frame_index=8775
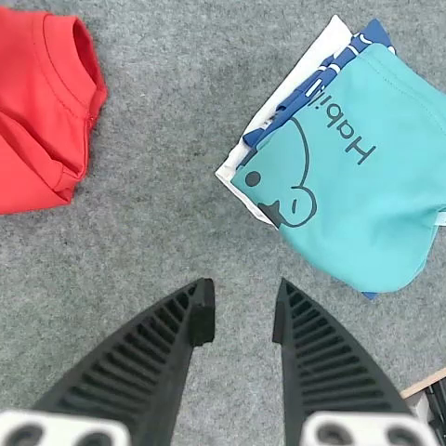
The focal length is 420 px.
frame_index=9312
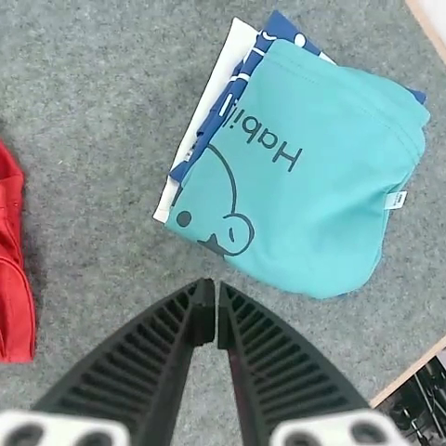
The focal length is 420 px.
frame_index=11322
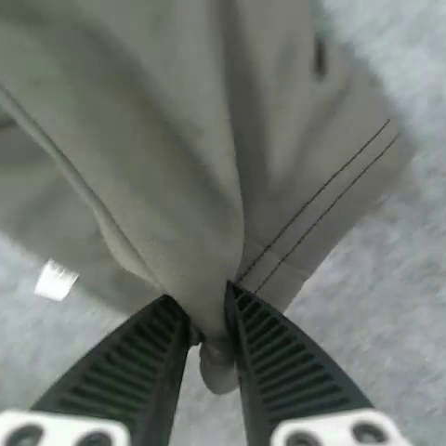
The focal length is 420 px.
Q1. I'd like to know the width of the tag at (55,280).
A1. 0.6 inches

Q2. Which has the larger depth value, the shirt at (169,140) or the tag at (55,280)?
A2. the tag

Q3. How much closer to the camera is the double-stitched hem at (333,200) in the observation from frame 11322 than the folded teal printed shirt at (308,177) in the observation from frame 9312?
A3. 4.0 inches

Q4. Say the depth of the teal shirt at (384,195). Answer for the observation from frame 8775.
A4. 11.8 inches

